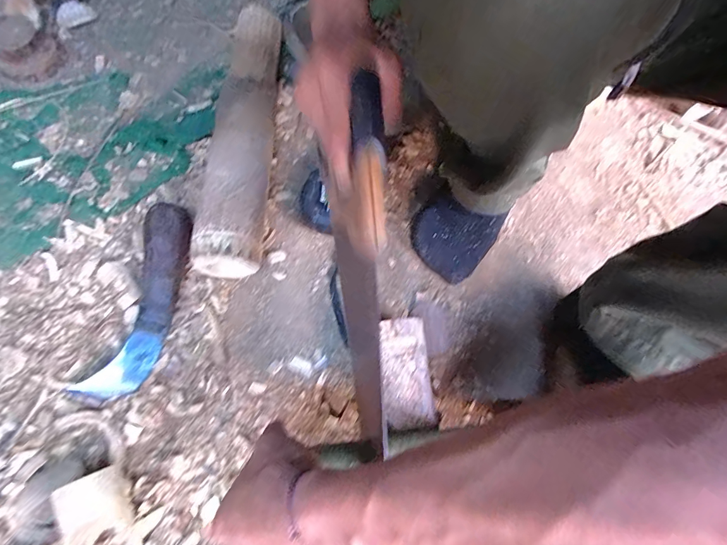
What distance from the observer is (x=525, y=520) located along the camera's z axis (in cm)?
15.1

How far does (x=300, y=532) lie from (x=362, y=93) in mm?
293

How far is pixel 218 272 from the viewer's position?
0.46 metres

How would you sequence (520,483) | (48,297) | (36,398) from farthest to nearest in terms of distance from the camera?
(48,297)
(36,398)
(520,483)

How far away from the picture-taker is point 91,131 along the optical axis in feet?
1.79

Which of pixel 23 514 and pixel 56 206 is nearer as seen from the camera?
pixel 23 514

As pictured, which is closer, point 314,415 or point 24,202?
point 314,415

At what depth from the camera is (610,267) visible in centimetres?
36.2

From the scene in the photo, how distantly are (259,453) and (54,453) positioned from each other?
0.27 m

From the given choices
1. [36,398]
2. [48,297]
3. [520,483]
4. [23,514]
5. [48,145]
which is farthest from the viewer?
[48,145]

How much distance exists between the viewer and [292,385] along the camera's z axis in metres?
0.43

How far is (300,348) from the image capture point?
0.44 m

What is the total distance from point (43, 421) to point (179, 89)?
0.45 metres

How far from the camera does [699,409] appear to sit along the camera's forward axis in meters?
0.13

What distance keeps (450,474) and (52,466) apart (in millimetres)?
413

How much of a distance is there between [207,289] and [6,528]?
27.5cm

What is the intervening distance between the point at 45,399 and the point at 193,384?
144mm

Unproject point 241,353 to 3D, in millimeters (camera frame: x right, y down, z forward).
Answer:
(-133, 89, 436)

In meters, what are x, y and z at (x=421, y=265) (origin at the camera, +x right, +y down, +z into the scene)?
(0.070, -0.009, 0.480)

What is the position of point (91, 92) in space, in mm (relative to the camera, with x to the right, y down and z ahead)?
(-387, -256, 569)

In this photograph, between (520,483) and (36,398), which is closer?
(520,483)

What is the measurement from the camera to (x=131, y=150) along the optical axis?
0.52 metres

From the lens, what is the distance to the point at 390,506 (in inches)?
7.47
